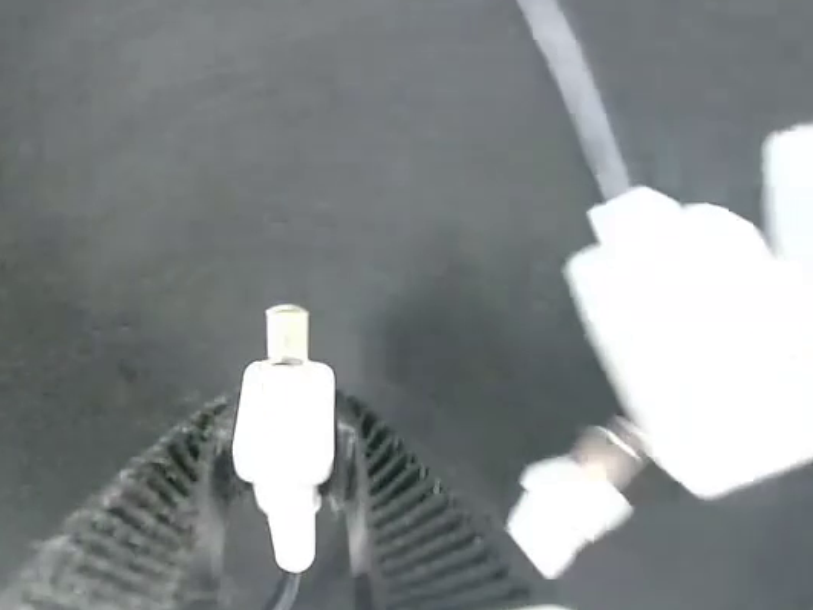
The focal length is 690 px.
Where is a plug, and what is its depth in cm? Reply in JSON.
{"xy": [284, 371], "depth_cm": 12.2}
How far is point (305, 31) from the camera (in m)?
0.143
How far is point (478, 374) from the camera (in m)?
0.154
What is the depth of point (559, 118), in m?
0.142
